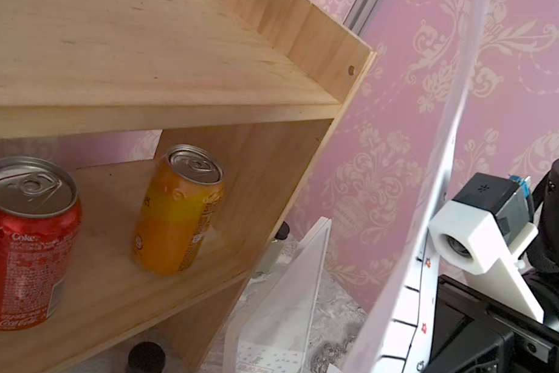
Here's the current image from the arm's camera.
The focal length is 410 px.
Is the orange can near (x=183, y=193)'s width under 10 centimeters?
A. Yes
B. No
A
